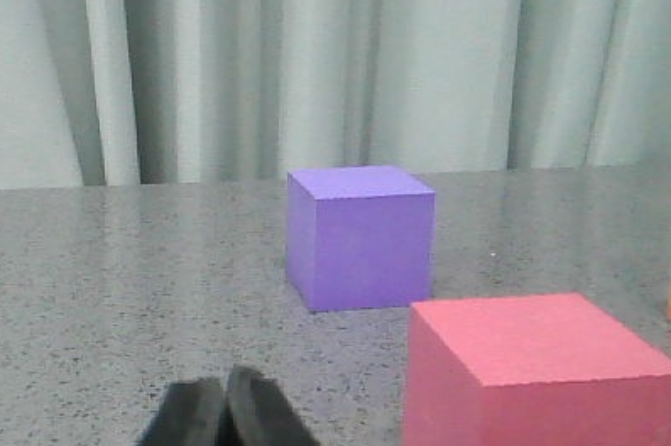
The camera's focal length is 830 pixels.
Suppose a laser rangefinder on the camera measures both. Which reflection returns later, the pink-red cube at 541,424 or the purple cube at 360,222? the purple cube
If the two objects were actually the same size, which would look bigger in the image, the purple cube at 360,222 or the pink-red cube at 541,424? the pink-red cube
Scanning the image column by column from right to left, which do you reach first, the purple cube at 360,222 or the pink-red cube at 541,424? the pink-red cube
With pixel x increasing to the right, is the image centre's x minus the pink-red cube at 541,424's x-coordinate positive or negative? negative
